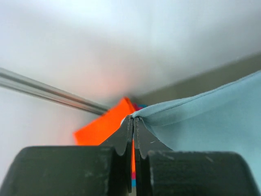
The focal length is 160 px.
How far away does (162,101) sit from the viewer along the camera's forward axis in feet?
1.505

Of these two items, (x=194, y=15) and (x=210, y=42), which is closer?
(x=194, y=15)

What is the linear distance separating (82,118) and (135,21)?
0.354 m

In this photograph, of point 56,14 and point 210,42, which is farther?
point 210,42

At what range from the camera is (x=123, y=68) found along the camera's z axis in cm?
37.7

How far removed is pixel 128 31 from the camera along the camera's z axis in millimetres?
277

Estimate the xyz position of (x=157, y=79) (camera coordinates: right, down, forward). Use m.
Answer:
(0.068, -0.051, 0.434)

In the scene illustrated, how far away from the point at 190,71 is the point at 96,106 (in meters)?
0.319

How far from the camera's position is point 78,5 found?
22.6cm

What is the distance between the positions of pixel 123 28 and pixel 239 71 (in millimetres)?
286

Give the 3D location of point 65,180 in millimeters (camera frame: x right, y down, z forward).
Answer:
(-13, 16, 30)

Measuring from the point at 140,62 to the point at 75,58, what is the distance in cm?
14.0

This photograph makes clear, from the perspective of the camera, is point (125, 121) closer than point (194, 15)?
Yes

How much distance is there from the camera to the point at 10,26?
246 mm

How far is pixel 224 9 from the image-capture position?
25.3 cm

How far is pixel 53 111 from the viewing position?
0.432m

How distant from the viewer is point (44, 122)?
0.403 m
